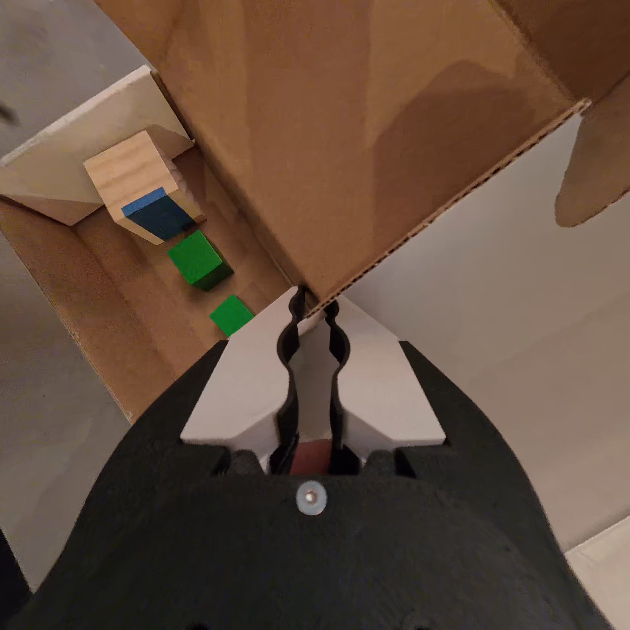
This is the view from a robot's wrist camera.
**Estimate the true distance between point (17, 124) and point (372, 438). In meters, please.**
about 0.305m

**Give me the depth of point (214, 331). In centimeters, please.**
about 17.9cm

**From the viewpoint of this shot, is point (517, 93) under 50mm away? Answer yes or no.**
no

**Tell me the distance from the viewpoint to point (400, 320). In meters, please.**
about 0.182m

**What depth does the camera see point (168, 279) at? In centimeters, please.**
about 18.1cm

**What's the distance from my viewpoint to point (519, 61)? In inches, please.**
about 2.8in

